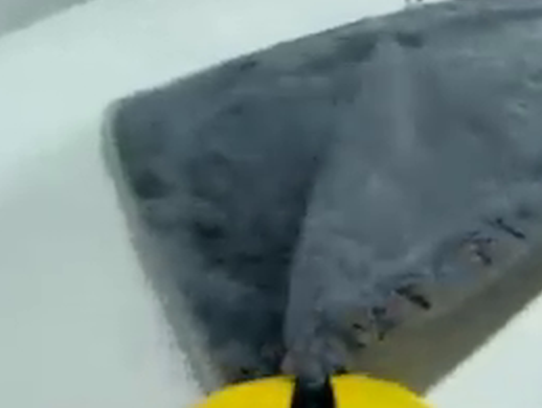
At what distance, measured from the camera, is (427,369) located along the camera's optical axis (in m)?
0.139

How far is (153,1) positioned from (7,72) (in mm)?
288

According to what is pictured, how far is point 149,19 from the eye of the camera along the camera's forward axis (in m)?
0.591

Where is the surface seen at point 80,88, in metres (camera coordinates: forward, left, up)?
(0.419, 0.203, 0.116)

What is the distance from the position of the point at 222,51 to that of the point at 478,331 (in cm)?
35.8

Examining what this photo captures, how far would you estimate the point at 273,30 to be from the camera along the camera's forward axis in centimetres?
43.8

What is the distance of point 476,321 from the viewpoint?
0.144m

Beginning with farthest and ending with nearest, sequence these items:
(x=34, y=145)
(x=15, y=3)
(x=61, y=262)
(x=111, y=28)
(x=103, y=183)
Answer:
1. (x=15, y=3)
2. (x=111, y=28)
3. (x=34, y=145)
4. (x=103, y=183)
5. (x=61, y=262)

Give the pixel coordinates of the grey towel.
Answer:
[446, 122]

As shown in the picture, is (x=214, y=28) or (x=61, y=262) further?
(x=214, y=28)

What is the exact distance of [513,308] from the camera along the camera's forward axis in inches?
5.77

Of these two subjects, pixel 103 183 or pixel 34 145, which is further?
pixel 34 145

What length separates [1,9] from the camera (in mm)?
1961

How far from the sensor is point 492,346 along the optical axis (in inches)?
5.51

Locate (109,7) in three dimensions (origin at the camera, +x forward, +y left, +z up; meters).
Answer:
(0.764, 0.330, 0.377)

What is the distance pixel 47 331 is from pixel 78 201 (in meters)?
0.099

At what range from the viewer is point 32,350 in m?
0.179
